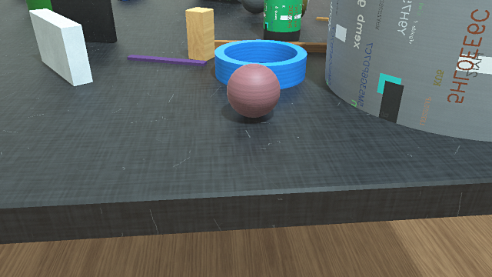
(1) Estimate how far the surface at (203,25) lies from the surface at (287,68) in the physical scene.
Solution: 5 in
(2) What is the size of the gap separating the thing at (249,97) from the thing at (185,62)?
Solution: 5 in
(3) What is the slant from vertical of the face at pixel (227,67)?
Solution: 0°
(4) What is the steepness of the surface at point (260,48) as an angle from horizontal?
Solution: 90°
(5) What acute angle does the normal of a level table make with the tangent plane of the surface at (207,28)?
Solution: 0°
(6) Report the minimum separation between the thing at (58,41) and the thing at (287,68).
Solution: 5 in
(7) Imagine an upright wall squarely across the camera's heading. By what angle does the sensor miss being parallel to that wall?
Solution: 29°
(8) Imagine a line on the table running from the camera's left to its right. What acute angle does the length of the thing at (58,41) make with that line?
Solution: 49°
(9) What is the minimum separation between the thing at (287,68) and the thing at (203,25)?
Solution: 1 in
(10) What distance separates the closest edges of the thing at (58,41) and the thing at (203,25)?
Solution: 5 in
